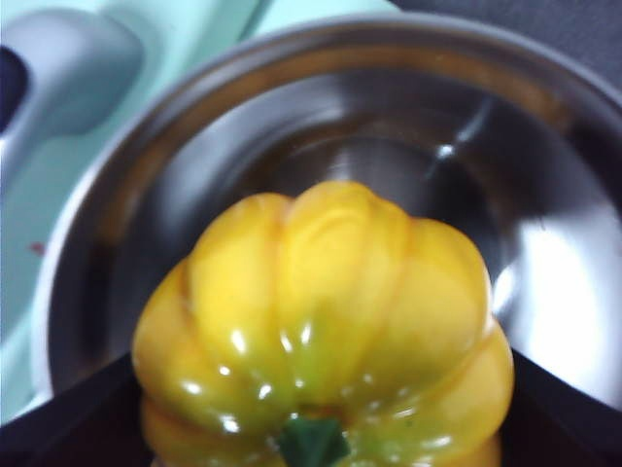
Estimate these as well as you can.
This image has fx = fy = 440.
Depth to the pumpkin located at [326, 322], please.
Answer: 2.9 in.
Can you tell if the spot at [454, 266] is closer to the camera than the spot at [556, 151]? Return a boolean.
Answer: True
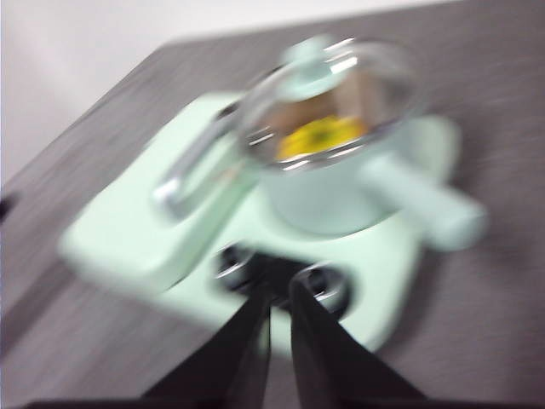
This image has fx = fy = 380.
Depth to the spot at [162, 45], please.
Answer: 40.9 in.
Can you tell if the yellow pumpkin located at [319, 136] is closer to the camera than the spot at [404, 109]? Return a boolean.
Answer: False
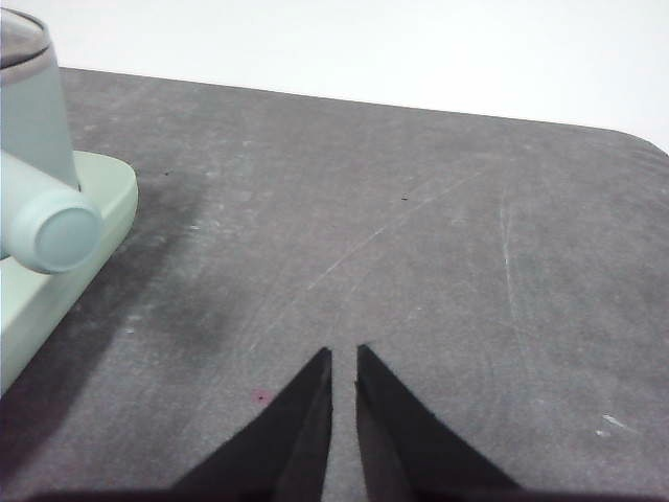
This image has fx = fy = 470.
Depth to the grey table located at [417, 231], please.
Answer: 15.9 in.
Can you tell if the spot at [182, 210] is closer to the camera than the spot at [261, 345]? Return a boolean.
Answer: False
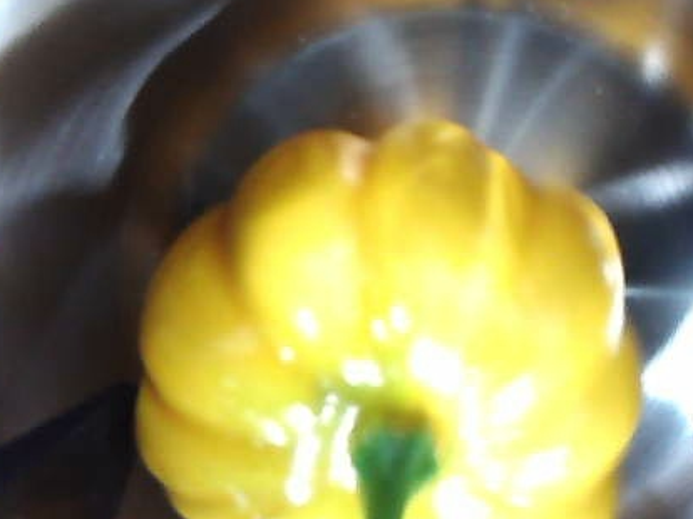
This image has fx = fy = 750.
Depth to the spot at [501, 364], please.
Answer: 3.7 in.
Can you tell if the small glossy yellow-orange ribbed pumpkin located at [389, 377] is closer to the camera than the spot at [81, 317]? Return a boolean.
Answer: True
